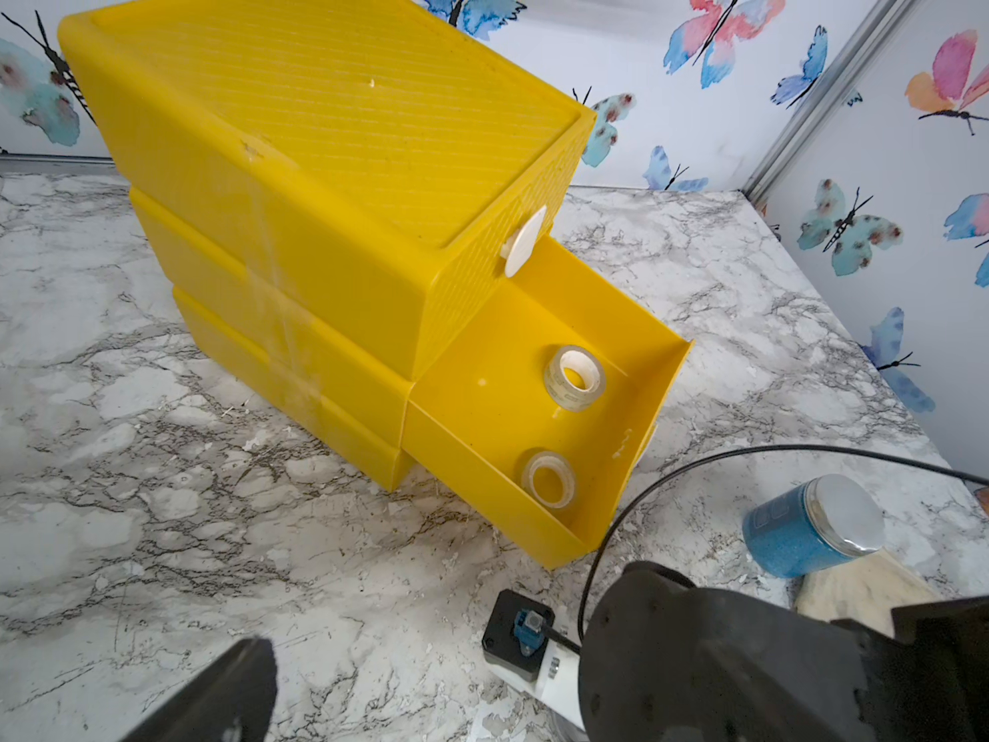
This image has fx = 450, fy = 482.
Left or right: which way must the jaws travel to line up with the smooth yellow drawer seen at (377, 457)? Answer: left
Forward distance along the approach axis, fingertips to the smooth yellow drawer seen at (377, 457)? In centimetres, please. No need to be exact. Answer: around 21 cm
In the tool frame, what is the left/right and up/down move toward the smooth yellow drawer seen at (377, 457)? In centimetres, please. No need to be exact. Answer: left by 7 cm, down by 8 cm
